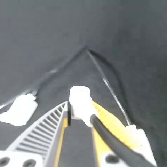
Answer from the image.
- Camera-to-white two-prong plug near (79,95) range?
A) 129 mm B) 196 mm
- A
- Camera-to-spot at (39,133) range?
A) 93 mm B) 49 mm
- A
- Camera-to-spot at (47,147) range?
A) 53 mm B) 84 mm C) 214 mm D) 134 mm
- B
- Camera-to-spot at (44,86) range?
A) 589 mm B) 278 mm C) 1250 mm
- B
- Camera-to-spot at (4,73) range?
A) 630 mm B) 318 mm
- B
